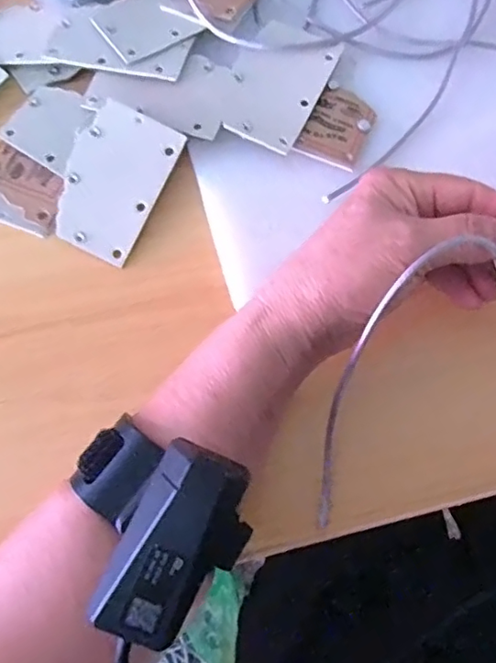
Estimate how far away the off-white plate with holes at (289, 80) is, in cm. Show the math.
Endpoints: (299, 31), (250, 141)
Actual size ≈ 7.3 cm
Size in the image = √((299 - 250)² + (141 - 31)²) = 120 px
Focal length ≈ 570 px
Depth = focal length · actual size / size in the image = 570 · 7.3 / 120 = 34.7 cm
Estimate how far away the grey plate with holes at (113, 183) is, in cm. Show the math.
Endpoints: (144, 114), (77, 248)
Actual size ≈ 8.6 cm
Size in the image = √((144 - 77)² + (248 - 114)²) = 150 px
Depth = focal length · actual size / size in the image = 570 · 8.6 / 150 = 32.7 cm
